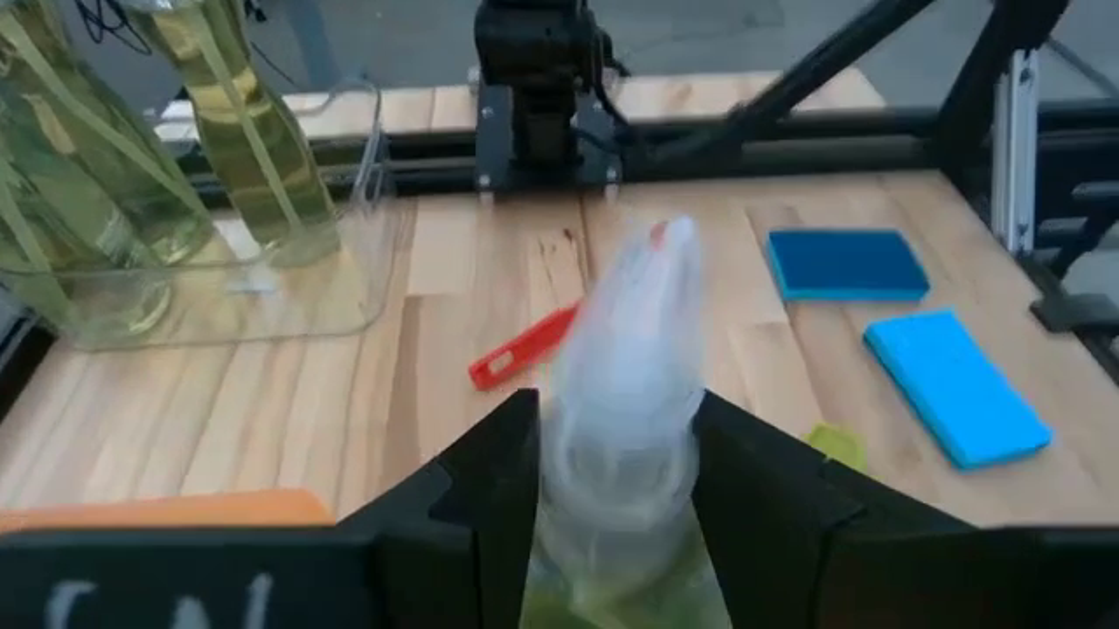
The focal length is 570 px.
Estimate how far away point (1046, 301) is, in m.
0.405
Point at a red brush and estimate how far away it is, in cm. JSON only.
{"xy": [521, 352], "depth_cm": 37.7}
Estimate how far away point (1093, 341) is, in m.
0.388
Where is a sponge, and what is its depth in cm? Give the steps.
Location: (836, 264)
Endpoints: (771, 265), (920, 265)
Apparent size = 920 − 771 = 149 px
Real size ≈ 11.0 cm
Distance from the camera = focal length × real size ÷ apparent size = 570 × 11.0 ÷ 149 = 42.1 cm
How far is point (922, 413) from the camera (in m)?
0.348
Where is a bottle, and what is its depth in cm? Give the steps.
Location: (254, 142)
Endpoints: (201, 140), (279, 97)
Apparent size = √((279 − 201)² + (140 − 97)²) = 89 px
Real size ≈ 5.0 cm
Distance from the camera = focal length × real size ÷ apparent size = 570 × 5.0 ÷ 89 = 32.0 cm
